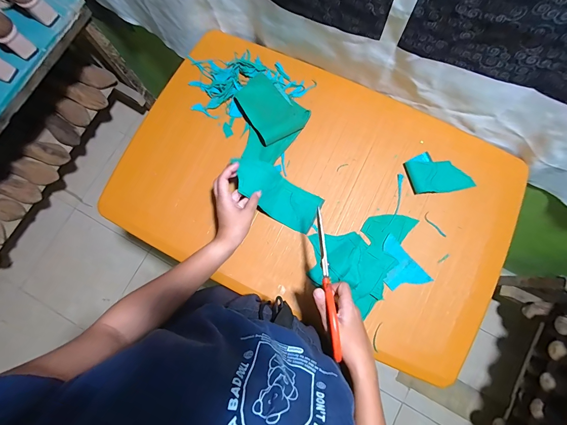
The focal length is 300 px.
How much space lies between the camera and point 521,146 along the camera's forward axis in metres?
0.57

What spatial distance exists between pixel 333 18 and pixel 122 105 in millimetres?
1261

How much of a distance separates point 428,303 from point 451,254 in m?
0.10

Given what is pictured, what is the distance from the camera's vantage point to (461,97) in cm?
52.7

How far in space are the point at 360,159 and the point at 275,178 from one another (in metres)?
0.18

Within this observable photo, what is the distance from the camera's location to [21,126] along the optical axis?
1.07m

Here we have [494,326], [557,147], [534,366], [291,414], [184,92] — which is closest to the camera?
[291,414]

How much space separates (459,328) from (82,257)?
1356 millimetres

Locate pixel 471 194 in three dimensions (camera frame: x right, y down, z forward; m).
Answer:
(0.362, -0.036, 0.569)

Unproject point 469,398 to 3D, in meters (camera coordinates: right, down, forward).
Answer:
(0.705, 0.705, 1.118)

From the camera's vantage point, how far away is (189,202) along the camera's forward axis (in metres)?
0.58

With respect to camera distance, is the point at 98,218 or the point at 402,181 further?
the point at 98,218

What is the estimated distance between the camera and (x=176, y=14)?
1.983 ft

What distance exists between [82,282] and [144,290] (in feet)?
3.52

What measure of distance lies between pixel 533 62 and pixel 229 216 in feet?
1.61

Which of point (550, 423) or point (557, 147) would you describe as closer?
point (557, 147)

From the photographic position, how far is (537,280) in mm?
888

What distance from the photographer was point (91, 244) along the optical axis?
1239 mm

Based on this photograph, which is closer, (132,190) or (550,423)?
(132,190)

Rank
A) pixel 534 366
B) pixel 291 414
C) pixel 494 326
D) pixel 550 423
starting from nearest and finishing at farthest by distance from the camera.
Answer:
pixel 291 414 → pixel 550 423 → pixel 534 366 → pixel 494 326

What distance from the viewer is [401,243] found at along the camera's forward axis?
0.56m

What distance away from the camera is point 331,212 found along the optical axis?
0.57 meters

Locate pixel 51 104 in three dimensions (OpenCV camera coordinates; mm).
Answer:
(-865, -401, 1100)
